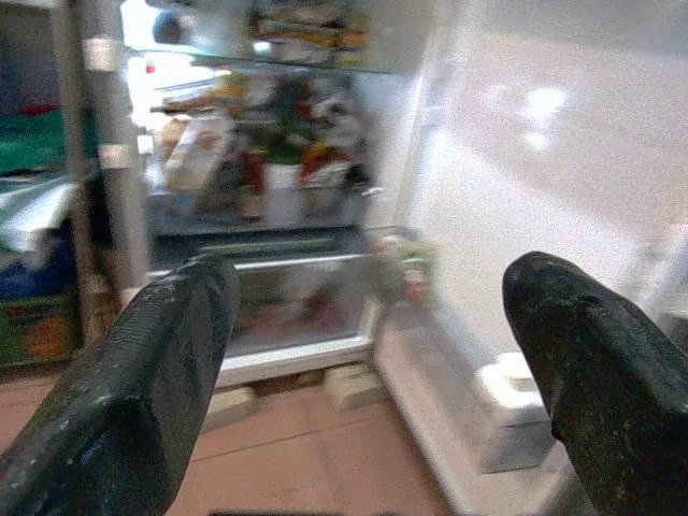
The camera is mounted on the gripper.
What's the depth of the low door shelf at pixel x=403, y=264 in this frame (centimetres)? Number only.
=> 74.5
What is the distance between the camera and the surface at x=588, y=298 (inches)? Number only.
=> 3.0
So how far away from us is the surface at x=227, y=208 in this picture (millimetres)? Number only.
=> 893
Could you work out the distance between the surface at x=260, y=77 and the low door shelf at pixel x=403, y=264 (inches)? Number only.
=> 20.0
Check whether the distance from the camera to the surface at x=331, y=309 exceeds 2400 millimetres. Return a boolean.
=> false
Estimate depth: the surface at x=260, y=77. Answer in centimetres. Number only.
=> 92.1
